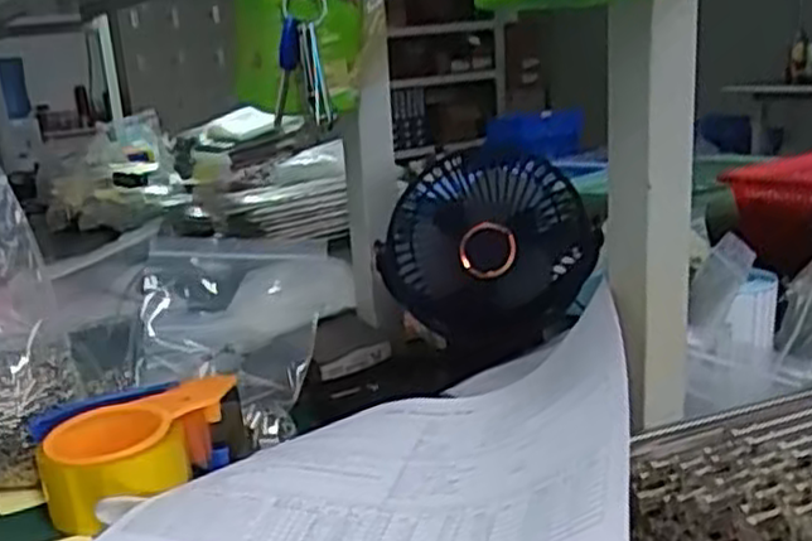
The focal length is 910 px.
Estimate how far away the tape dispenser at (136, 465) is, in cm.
59.4
